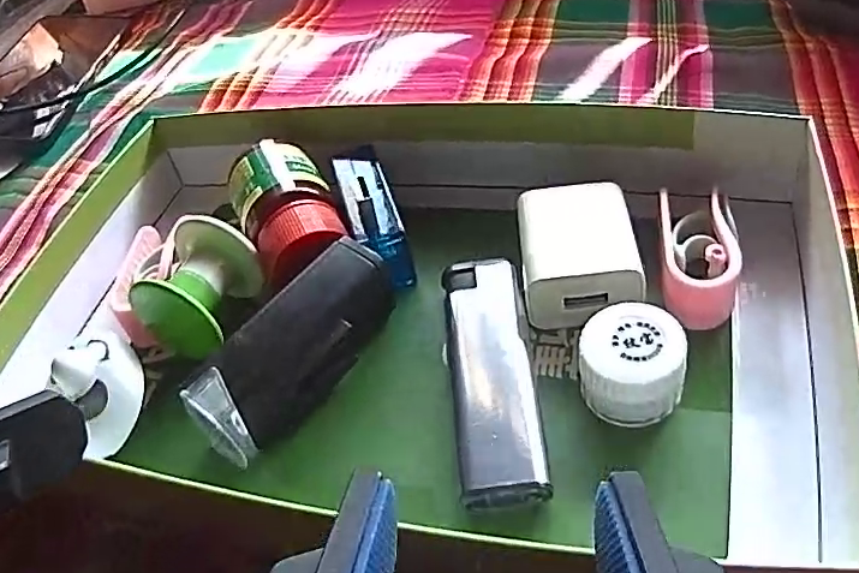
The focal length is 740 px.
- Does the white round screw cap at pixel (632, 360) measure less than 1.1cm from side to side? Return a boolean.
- False
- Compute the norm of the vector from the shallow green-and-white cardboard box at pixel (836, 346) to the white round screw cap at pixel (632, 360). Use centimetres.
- Roughly 5cm in a straight line.
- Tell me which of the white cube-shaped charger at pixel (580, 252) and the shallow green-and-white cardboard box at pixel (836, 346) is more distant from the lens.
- The white cube-shaped charger is further away.
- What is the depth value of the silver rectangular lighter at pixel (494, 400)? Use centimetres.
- Maybe 18cm.
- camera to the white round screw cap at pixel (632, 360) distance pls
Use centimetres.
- I'd say 18cm.
